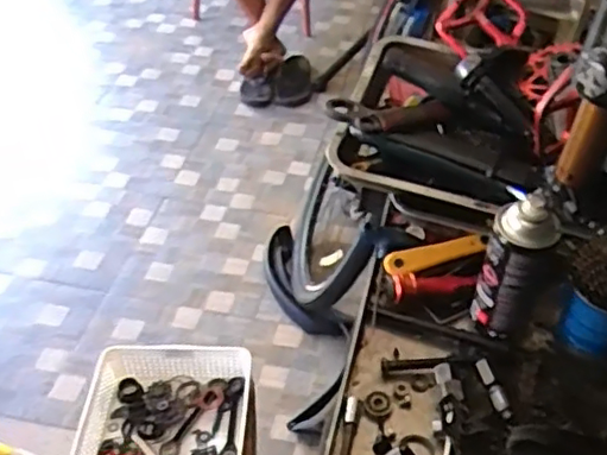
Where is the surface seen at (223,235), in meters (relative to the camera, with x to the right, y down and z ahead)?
(-0.229, 0.025, 2.127)

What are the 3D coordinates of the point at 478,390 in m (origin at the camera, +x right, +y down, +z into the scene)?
(0.178, 0.166, 0.711)

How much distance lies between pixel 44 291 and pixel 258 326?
576 mm

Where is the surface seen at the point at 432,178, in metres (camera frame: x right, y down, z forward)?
(0.154, -0.058, 0.845)

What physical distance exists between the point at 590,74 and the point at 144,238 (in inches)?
71.39

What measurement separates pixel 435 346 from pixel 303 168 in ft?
5.430

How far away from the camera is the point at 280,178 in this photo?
2.380 meters

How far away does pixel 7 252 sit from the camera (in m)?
2.100

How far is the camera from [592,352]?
72.4 centimetres

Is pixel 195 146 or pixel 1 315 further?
pixel 195 146

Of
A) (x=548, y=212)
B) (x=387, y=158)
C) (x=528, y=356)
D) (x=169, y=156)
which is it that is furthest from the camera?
(x=169, y=156)

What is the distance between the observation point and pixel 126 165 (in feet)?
7.880

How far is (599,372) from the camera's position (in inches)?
28.12

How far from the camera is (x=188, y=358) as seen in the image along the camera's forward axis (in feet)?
4.094

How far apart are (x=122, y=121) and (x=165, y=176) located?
330 mm

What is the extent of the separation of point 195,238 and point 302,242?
0.319m

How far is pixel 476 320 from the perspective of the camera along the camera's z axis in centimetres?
76.7

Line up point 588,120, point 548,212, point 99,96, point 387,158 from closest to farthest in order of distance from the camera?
point 588,120, point 548,212, point 387,158, point 99,96

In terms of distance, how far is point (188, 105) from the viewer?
2.566m

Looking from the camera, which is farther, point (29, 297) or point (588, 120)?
point (29, 297)

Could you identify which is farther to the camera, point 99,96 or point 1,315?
point 99,96

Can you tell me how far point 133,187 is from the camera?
92.28 inches

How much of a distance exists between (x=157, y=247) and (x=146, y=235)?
0.259 feet
